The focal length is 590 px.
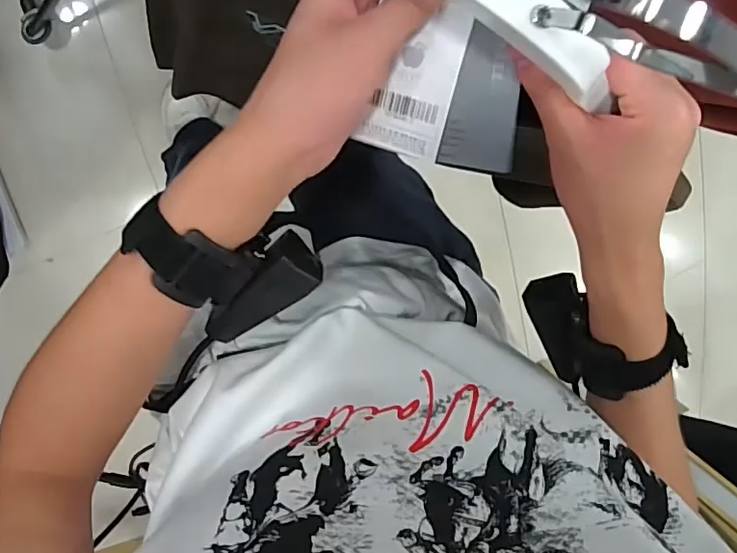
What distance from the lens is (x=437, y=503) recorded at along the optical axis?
24.8 cm

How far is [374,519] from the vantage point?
0.782 feet

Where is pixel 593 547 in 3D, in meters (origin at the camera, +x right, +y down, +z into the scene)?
(0.091, 0.112, 0.213)

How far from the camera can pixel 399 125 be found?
28.5 cm

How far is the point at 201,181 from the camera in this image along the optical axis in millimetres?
257

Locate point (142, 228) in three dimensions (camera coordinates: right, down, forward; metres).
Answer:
(-0.106, -0.022, 0.263)

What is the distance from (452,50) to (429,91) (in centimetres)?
2.3

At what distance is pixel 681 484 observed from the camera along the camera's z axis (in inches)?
12.81

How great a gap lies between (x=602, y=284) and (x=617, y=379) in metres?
0.065

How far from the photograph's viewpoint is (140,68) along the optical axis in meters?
1.089

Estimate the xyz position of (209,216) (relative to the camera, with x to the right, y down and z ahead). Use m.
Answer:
(-0.073, -0.027, 0.265)

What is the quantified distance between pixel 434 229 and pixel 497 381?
248mm

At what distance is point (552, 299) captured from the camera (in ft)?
1.133

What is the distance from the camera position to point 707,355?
2250mm

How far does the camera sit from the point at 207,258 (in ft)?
0.875
